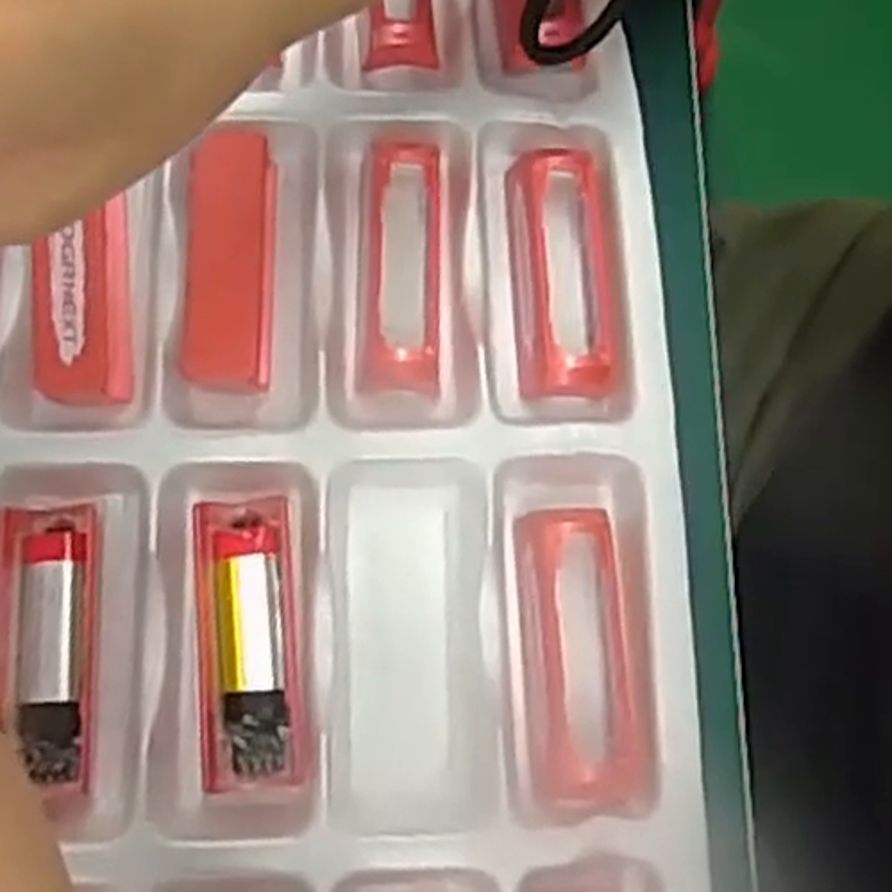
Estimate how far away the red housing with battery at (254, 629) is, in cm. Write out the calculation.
Edge pixels: (243, 504), (253, 790)
Actual size ≈ 8.3 cm
Size in the image = √((253 - 243)² + (790 - 504)²) = 286 px
Focal length ≈ 1180 px
Depth = focal length × actual size / size in the image = 1180 × 8.3 / 286 = 34.2 cm
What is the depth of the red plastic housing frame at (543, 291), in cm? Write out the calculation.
Edge pixels: (556, 145), (574, 401)
Actual size ≈ 8.2 cm
Size in the image = √((574 - 556)² + (401 - 145)²) = 257 px
Depth = focal length × actual size / size in the image = 1180 × 8.2 / 257 = 37.6 cm
